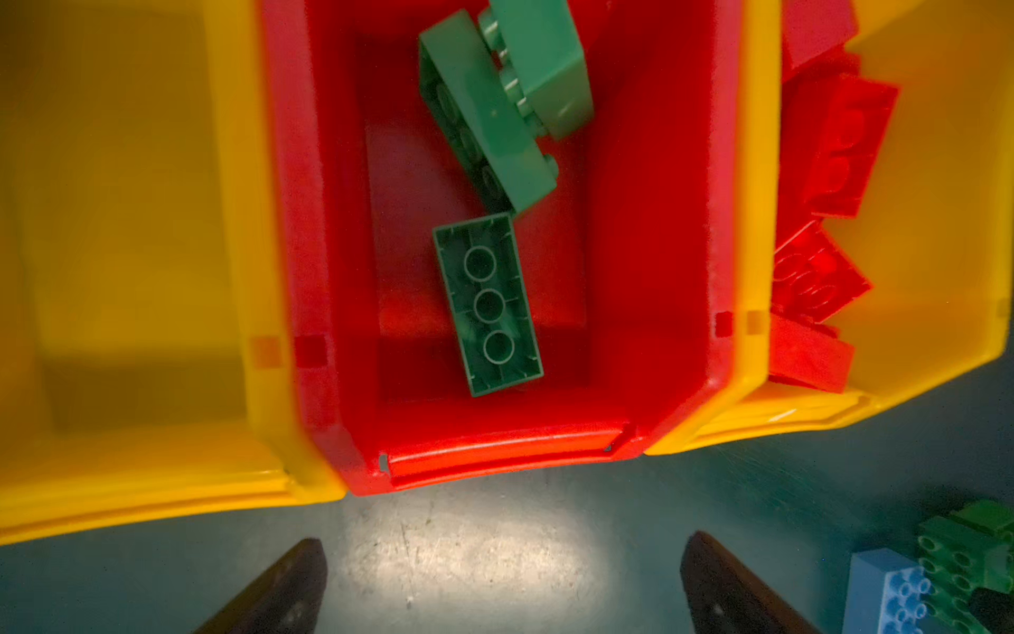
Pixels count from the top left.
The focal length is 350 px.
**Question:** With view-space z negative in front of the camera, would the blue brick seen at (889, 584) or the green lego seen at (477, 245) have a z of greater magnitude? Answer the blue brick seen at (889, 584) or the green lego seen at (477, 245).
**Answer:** the blue brick

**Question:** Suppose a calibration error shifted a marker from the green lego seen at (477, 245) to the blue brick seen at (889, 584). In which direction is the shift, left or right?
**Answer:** right

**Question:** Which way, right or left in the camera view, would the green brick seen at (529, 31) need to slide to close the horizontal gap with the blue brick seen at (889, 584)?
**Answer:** right

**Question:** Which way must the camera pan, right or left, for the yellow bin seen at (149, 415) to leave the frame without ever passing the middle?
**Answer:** right

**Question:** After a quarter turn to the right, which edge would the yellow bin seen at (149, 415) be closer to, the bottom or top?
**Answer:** top

